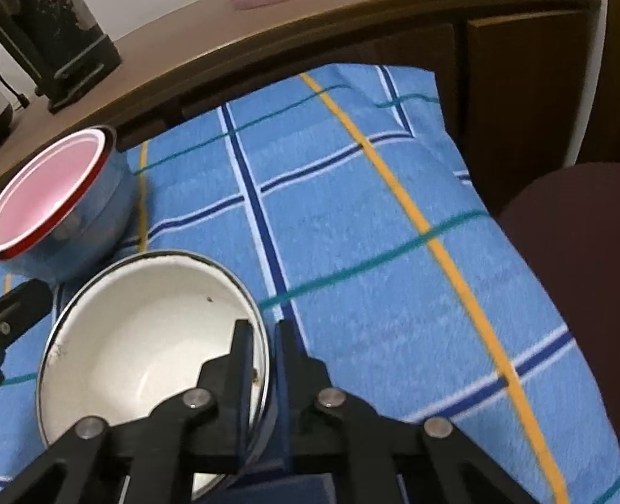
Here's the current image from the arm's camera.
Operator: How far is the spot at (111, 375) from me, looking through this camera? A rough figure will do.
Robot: I'd estimate 14cm.
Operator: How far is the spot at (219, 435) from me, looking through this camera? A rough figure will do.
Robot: I'd estimate 7cm.
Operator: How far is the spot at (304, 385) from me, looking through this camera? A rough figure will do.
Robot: I'd estimate 9cm.
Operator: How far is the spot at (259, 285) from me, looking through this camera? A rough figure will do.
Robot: I'd estimate 17cm.
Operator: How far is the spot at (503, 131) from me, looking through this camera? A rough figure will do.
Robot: I'd estimate 44cm.
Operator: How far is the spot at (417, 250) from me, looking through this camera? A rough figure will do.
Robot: I'd estimate 17cm.
